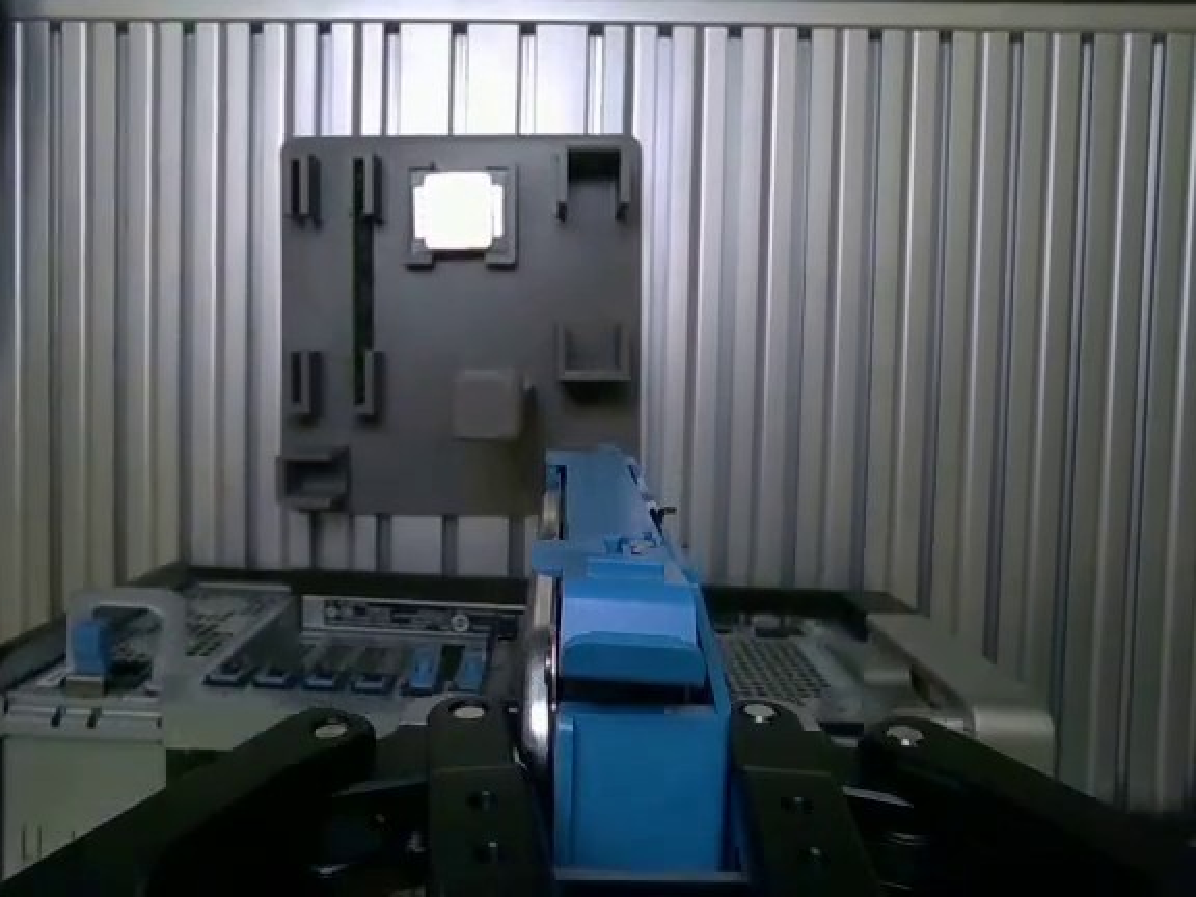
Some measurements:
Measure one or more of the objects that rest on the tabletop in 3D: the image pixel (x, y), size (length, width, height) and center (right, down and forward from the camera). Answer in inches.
- dark gray plastic tray: [457, 312], [8.3, 7.9, 5.5], [-2.9, -2.5, 15.6] in

